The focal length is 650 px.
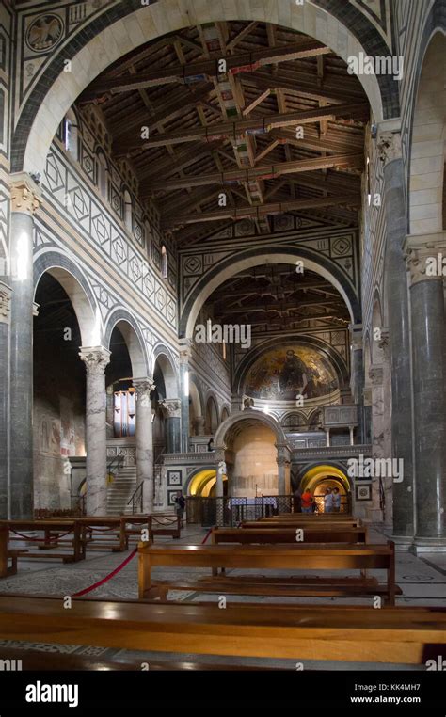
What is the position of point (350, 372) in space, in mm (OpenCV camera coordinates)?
(7992, 855, 41031)

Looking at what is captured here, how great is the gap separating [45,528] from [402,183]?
8482 mm

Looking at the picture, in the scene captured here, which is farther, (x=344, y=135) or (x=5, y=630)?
(x=344, y=135)

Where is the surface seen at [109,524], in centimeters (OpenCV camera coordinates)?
(-195, 285, 1125)

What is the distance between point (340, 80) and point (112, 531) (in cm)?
1446

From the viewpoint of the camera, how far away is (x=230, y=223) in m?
30.2

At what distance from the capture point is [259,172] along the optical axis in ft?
79.0

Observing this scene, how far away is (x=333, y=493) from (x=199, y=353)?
564 inches

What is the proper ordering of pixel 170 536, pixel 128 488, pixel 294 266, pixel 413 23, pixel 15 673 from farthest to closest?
pixel 294 266 > pixel 128 488 > pixel 170 536 > pixel 413 23 > pixel 15 673

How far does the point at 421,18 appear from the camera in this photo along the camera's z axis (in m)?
9.48

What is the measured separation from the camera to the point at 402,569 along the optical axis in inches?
319

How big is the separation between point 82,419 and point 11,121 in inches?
657

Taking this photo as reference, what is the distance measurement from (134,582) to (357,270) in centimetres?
2283

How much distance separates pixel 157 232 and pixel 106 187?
6097mm

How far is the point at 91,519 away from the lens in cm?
1091

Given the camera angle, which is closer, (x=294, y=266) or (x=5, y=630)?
(x=5, y=630)

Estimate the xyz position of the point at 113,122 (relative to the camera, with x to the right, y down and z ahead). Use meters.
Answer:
(-3.58, -7.70, 21.39)

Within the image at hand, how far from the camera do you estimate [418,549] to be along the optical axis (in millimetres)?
9797

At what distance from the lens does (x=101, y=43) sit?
1546 centimetres

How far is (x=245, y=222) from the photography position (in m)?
30.2

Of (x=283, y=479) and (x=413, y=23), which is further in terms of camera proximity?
(x=283, y=479)

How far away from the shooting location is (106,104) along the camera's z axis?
67.6 ft

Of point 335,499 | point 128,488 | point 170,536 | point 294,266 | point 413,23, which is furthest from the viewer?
point 294,266
